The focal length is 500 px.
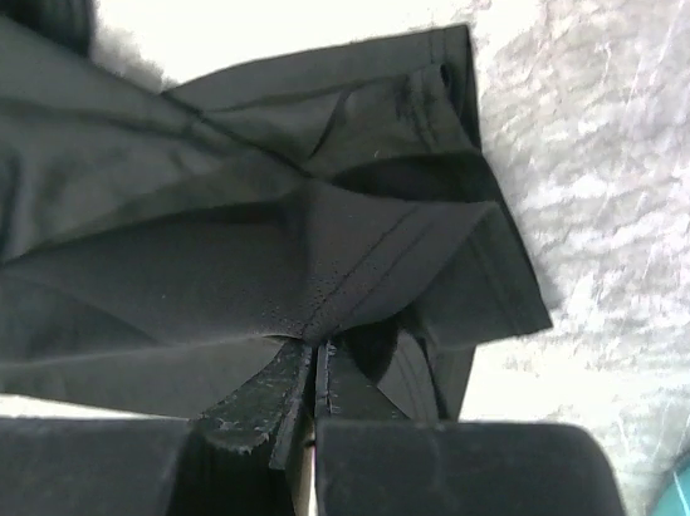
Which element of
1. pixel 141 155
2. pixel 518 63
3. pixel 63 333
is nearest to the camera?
pixel 518 63

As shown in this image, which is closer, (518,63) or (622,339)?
(518,63)

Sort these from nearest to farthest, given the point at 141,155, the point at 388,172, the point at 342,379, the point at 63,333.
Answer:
the point at 342,379
the point at 388,172
the point at 141,155
the point at 63,333

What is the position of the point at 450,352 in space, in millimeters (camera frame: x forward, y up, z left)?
(263, -50, -56)

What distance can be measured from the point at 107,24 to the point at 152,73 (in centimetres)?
3.2

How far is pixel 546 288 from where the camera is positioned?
0.799 feet

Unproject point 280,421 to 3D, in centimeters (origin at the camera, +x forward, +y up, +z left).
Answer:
(7.7, -2.6, 1.0)

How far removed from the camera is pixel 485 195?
0.754 ft

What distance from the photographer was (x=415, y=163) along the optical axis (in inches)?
9.14

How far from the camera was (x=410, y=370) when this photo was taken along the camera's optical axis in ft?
0.901

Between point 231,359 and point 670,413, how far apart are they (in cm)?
24.4

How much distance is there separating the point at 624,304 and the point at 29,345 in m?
0.352

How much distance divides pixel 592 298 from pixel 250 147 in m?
0.182

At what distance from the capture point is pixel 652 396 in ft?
0.819

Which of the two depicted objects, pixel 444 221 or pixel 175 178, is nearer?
pixel 444 221

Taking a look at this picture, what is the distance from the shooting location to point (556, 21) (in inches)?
8.00

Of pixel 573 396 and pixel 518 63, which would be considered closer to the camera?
pixel 518 63

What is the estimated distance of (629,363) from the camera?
0.809 feet

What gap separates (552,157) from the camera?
0.222 meters

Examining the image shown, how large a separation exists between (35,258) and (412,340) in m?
0.229

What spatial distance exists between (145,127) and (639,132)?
231mm

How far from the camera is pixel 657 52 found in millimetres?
199

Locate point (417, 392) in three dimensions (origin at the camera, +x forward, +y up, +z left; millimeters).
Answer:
(279, -76, -41)
